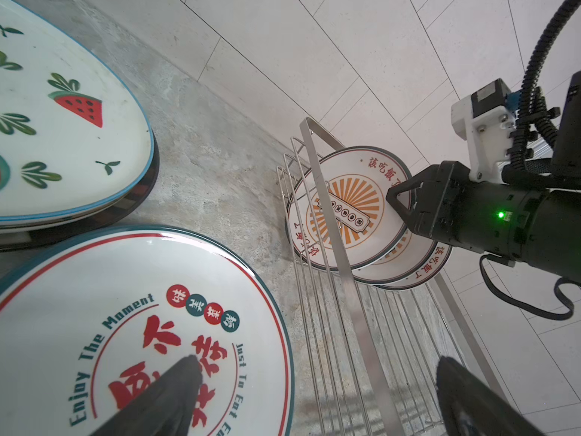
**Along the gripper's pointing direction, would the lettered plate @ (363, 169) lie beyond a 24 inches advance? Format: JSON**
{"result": false}

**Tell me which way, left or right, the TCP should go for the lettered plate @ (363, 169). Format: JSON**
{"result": "right"}

